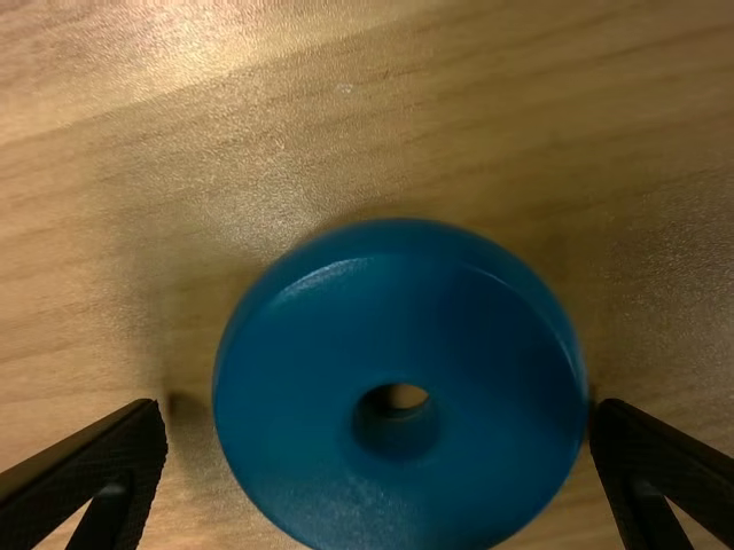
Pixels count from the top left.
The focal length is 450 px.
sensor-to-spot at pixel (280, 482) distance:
8.0 cm.
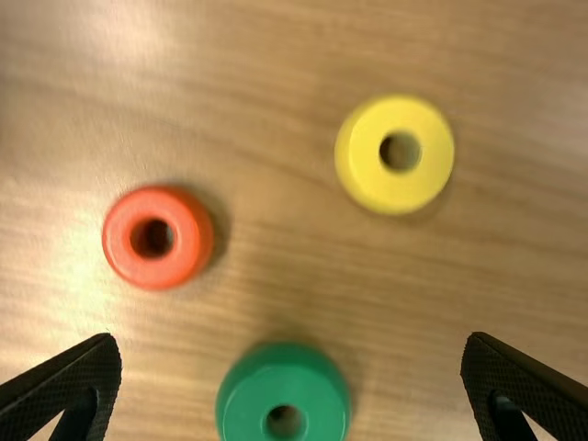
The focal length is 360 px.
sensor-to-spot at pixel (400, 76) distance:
15.9 cm.
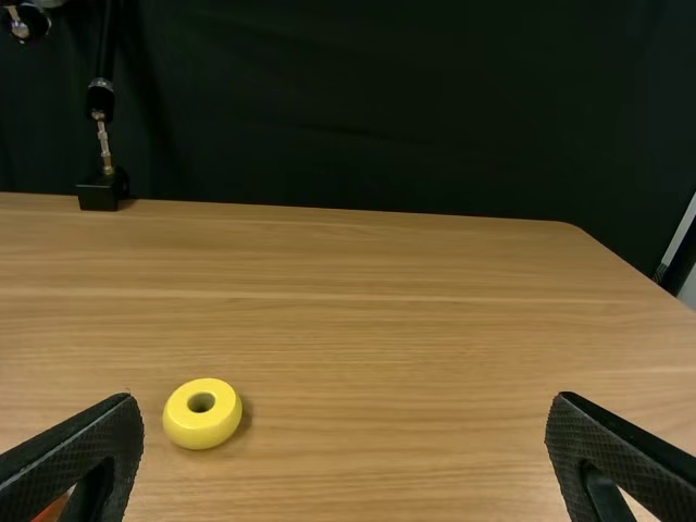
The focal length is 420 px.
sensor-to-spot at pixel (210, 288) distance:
41.9 cm.
